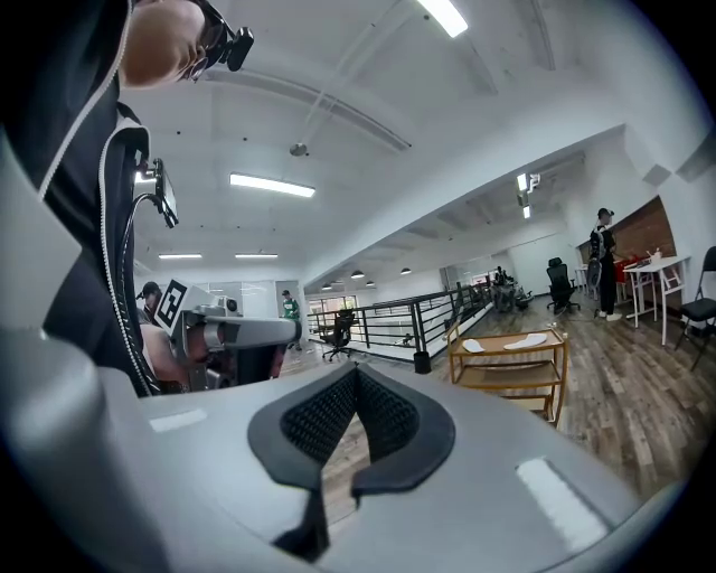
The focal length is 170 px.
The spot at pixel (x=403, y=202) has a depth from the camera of 8 feet.
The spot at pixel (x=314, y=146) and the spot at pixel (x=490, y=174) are 9 feet apart.
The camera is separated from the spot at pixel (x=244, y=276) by 17 feet.
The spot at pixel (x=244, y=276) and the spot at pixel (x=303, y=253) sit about 8 feet from each other.
